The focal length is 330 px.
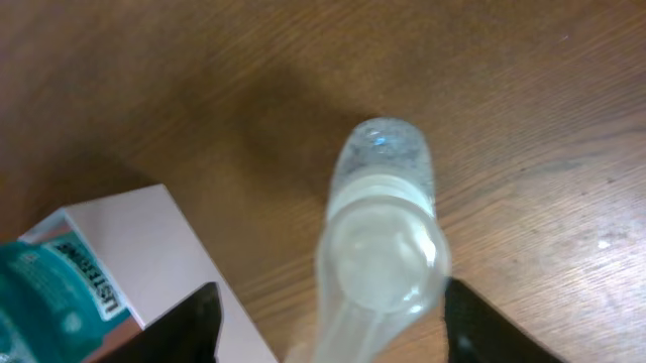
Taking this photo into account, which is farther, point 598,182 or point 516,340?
point 598,182

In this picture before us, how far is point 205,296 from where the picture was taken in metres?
0.08

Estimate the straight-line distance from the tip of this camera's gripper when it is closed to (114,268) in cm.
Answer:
15.7

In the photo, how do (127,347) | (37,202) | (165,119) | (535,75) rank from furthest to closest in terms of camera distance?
(37,202) > (165,119) > (535,75) > (127,347)

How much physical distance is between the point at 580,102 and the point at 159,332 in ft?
0.88

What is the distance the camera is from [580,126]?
219 mm

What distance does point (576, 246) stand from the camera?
0.23 meters

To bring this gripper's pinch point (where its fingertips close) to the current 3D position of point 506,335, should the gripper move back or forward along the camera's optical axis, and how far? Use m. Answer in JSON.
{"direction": "back", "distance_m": 0.031}

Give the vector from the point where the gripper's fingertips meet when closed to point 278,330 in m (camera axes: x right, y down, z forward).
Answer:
(-0.036, 0.094, 0.185)

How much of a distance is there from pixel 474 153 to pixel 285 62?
15.3 centimetres

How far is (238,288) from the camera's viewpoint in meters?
0.28

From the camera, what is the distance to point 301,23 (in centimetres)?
23.8

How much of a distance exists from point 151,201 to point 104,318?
91mm

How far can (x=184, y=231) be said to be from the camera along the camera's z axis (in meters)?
0.27

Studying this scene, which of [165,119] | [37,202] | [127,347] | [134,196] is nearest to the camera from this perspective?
[127,347]

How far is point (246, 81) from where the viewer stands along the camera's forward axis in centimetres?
25.0

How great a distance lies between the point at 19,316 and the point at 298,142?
0.18 m

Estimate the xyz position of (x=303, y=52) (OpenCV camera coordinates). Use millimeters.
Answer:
(-12, -94, 240)

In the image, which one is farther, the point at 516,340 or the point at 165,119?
the point at 165,119

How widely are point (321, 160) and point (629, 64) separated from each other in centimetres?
21.1

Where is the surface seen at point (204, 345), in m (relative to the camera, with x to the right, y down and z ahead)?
(-0.030, 0.043, 0.084)

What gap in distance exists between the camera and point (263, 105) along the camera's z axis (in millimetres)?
251

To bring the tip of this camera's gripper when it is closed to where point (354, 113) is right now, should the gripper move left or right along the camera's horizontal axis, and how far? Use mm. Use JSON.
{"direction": "right", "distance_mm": 26}

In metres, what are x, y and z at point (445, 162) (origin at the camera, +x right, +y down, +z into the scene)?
(0.091, -0.013, 0.237)

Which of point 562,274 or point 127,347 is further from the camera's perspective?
point 562,274

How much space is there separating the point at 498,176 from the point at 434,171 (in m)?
0.04

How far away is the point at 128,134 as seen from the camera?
0.27m
